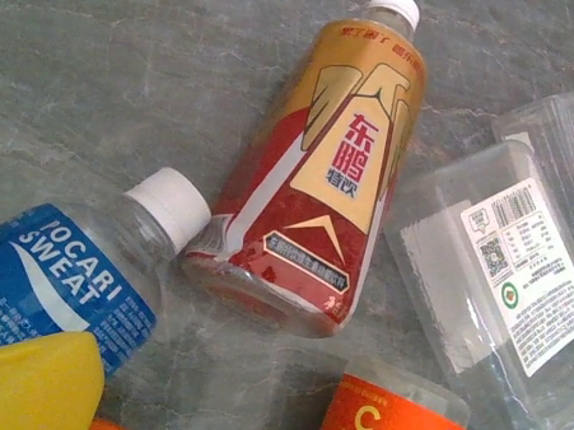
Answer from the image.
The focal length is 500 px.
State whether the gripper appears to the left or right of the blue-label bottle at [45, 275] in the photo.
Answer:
Right
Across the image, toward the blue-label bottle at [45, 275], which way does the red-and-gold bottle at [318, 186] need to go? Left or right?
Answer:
Left
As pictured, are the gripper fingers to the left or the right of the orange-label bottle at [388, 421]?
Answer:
Left
